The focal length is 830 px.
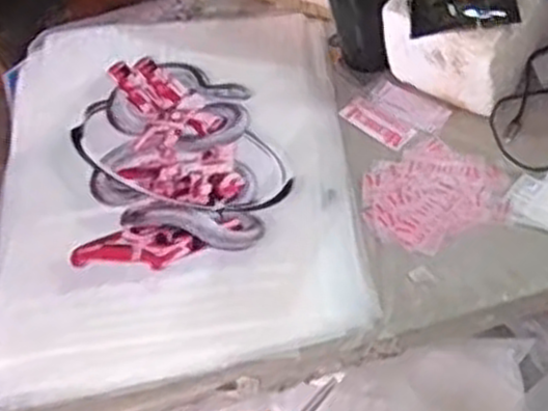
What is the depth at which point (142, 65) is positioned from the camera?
3.521 feet

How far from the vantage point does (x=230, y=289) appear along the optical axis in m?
0.835

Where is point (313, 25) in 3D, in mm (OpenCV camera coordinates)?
(51, -234, 1066)

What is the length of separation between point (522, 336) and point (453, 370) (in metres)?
0.083

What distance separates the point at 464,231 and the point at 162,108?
40.8cm

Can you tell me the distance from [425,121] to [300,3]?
272mm

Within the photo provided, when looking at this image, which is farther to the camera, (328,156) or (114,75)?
(114,75)

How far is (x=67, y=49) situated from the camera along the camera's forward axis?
1107 mm

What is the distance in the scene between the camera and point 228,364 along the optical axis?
0.786 meters

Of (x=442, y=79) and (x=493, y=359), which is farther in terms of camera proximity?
(x=442, y=79)

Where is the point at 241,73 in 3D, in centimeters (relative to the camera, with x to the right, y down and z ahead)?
(-4.0, -16.5, 104.4)

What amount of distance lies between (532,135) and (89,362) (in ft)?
1.651

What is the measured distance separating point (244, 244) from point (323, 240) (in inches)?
3.38

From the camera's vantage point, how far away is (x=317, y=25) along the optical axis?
1064 millimetres

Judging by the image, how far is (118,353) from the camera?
826 mm

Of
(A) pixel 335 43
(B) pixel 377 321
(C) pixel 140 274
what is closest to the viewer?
(B) pixel 377 321

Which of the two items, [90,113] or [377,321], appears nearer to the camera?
[377,321]

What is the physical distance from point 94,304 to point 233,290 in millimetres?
139

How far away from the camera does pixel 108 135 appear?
1018mm

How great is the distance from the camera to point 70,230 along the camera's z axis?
2.993 ft

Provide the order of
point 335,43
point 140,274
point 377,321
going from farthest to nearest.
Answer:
point 335,43 > point 140,274 > point 377,321

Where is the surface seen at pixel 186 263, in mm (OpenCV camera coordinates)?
(-86, 57, 872)

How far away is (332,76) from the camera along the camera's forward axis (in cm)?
100.6
